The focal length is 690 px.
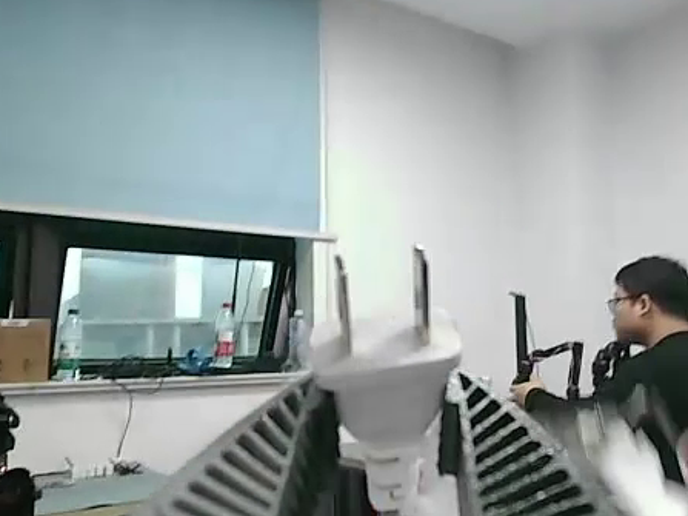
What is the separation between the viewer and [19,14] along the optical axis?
2.068 meters

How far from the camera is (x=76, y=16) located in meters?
2.148

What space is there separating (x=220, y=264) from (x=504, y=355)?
1.279 meters

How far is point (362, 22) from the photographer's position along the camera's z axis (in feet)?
9.122

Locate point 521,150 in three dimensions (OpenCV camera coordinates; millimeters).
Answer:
(816, -498, 3151)

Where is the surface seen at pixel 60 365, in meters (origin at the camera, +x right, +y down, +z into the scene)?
(-0.827, 0.315, 2.118)

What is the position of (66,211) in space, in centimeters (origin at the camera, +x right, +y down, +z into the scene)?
(-79.2, -13.3, 206.7)

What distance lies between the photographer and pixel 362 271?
8.654 ft

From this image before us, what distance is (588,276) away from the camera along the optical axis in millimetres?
2840

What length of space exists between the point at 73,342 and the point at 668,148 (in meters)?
2.268

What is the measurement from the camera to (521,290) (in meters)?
3.030

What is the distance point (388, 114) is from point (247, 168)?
0.711 meters

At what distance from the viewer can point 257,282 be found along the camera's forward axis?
8.192ft

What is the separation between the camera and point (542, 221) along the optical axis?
300.4 cm

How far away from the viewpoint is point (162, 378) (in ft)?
7.327

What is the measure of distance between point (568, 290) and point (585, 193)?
424 mm

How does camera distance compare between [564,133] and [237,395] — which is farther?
[564,133]

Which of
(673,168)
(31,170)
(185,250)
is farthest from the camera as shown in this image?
(673,168)

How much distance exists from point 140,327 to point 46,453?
1.464 ft

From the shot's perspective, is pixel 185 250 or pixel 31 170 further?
pixel 185 250

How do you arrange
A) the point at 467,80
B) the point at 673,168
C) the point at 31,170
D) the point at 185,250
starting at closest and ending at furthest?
1. the point at 31,170
2. the point at 185,250
3. the point at 673,168
4. the point at 467,80

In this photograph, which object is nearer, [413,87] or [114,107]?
[114,107]

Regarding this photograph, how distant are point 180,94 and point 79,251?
23.13 inches
